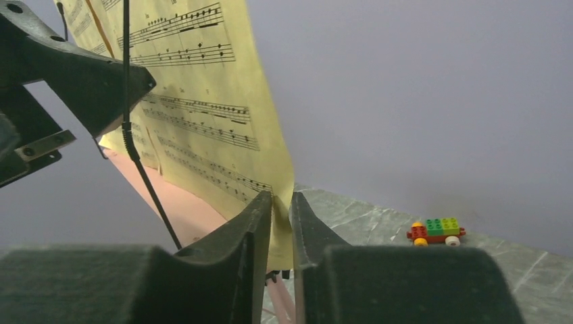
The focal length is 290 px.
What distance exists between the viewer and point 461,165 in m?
0.594

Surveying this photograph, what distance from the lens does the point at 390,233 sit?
0.720m

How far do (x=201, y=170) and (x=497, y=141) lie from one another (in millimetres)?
538

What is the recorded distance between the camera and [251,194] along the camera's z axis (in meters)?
0.170

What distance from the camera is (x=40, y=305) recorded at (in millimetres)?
29

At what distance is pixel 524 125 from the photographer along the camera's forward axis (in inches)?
18.99

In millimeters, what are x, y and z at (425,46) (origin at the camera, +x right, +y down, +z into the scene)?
(241, -205, 524)

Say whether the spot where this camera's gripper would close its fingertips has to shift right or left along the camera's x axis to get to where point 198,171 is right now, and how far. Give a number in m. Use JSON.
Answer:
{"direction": "left", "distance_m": 0.063}

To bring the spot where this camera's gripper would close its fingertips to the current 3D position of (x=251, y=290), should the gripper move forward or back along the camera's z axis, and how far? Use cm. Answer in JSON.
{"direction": "back", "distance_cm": 6.8}

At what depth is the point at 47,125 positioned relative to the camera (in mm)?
205

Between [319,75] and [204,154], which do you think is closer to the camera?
[204,154]

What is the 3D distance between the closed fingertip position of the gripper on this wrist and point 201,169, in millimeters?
86

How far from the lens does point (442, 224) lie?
0.634 meters

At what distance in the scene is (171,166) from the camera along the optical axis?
0.272 meters

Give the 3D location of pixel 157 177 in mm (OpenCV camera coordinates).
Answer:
(-144, 18, 312)

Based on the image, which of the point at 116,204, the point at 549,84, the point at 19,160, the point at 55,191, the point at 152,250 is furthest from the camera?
the point at 116,204

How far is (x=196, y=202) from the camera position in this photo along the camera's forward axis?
0.820ft

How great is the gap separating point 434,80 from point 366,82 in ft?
0.467

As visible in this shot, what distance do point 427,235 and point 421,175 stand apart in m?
0.136

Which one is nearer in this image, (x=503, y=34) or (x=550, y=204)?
(x=503, y=34)

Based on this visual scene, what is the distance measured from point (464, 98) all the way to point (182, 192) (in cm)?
50.4

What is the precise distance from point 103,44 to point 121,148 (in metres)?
0.159

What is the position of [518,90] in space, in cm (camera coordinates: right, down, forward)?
(36.2, -11.2, 46.3)

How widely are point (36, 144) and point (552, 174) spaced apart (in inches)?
26.77

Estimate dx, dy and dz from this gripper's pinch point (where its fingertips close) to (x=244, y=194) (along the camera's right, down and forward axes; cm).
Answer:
(-2.3, 0.1, 2.7)

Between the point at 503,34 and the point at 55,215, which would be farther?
the point at 55,215

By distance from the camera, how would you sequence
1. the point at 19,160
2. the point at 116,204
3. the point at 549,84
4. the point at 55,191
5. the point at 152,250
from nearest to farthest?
the point at 152,250
the point at 19,160
the point at 549,84
the point at 55,191
the point at 116,204
